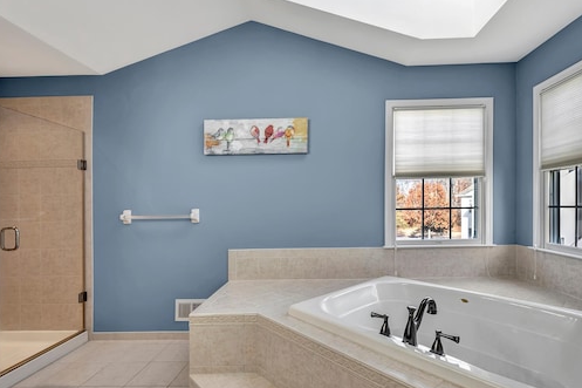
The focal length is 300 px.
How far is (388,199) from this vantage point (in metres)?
2.35

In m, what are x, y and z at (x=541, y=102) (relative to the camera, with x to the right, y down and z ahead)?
(1.83, -0.66, 2.03)

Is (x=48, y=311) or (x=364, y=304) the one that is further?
(x=48, y=311)

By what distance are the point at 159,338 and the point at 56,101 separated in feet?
6.98

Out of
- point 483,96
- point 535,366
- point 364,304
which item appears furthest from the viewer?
point 483,96

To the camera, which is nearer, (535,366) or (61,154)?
(535,366)

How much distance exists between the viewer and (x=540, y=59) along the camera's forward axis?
2012 mm

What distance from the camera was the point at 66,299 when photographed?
254 cm

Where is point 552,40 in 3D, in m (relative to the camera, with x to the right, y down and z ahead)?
(1.79, -1.04, 1.90)

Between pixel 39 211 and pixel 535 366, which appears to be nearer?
pixel 535 366

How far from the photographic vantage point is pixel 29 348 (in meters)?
2.29

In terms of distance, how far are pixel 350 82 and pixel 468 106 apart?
966 millimetres

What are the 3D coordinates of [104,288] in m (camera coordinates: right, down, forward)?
(-1.51, 0.78, 2.54)

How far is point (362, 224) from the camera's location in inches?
93.8

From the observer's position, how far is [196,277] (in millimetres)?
2477

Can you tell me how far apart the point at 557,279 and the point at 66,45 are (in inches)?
143

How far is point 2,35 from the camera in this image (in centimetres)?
194

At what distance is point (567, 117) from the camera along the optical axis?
1.79 metres

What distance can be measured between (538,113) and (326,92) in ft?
5.17

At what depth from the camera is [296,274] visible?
2.39 m

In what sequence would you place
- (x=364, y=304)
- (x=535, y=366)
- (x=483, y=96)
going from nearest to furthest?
(x=535, y=366)
(x=364, y=304)
(x=483, y=96)

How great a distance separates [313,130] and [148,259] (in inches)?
67.5

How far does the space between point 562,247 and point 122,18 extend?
3.33 meters
